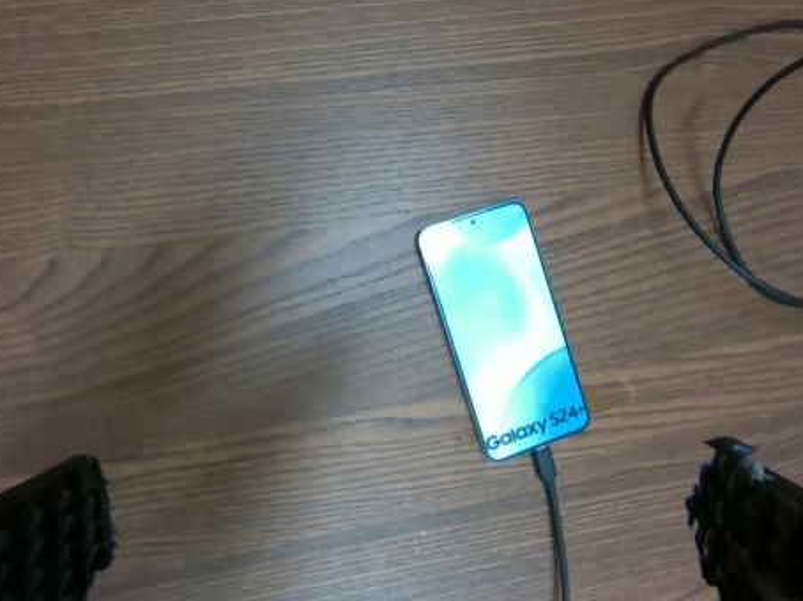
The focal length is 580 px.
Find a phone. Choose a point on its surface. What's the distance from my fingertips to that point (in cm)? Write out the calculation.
Where the fingertips would meet: at (379, 487), depth ≈ 9.5 cm
Phone: at (480, 253), depth ≈ 36.9 cm
Ahead = object depth - fingertip depth = 36.9 - 9.5 = 27.4 cm
Right of the fingertips ≈ 6.1 cm
Down from the fingertips ≈ -5.3 cm
Distance = √(ahead² + right² + down²) = √(27.4² + 6.1² + (-5.3)²) = 28.6 cm
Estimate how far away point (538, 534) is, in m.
0.38
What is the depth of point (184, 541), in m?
0.34
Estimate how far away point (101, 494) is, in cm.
9.2
